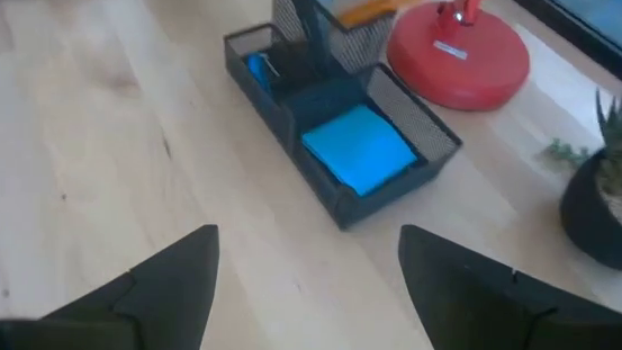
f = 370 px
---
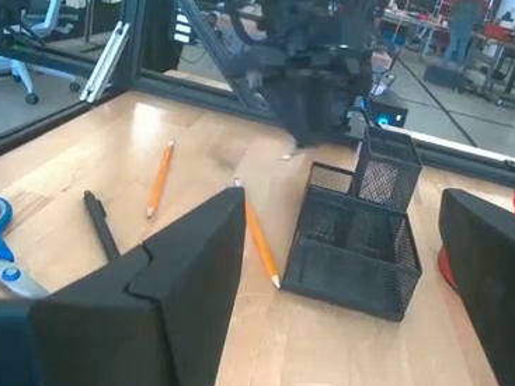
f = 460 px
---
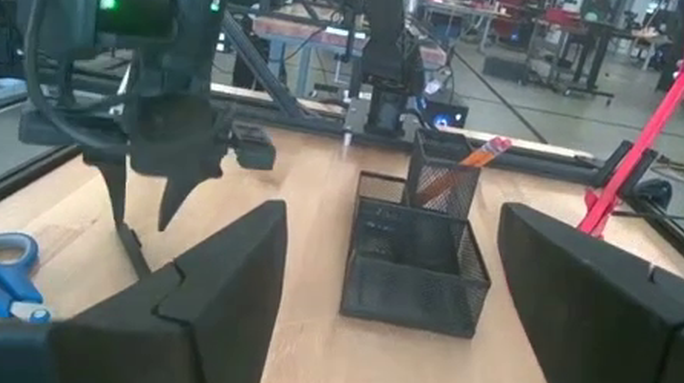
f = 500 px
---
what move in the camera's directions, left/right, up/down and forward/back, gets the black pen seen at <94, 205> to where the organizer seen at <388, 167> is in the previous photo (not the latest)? Right by 28.7 cm / up by 3.3 cm / forward by 4.7 cm.
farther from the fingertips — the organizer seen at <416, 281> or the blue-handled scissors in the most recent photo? The blue-handled scissors.
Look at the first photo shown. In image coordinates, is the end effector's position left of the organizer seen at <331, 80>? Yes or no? Yes.
